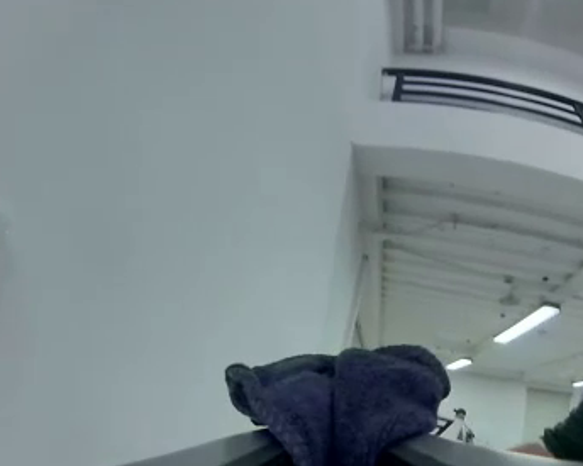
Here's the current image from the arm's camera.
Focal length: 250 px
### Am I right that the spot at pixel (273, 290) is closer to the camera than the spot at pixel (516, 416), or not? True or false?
True.

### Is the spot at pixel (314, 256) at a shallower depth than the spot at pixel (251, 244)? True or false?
False.

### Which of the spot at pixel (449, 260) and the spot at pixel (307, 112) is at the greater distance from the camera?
spot at pixel (449, 260)

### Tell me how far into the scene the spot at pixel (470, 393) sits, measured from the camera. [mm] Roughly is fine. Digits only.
3664

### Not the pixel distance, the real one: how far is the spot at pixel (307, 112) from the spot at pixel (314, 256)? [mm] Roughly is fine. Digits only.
510

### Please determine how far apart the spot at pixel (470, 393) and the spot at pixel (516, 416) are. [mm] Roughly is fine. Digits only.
1160

